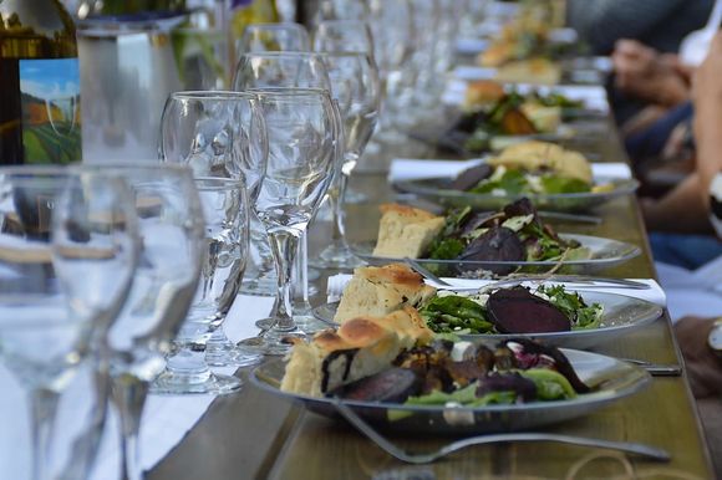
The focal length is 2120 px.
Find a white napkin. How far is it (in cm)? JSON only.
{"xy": [478, 284], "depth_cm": 167.3}
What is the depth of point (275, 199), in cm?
157.1
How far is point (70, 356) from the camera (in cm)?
109.8
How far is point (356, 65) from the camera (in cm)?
202.8
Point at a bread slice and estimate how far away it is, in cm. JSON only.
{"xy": [350, 352], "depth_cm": 133.8}
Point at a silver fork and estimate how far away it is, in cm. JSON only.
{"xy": [491, 439], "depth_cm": 128.7}
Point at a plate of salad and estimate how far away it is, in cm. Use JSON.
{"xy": [474, 387], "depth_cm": 132.2}
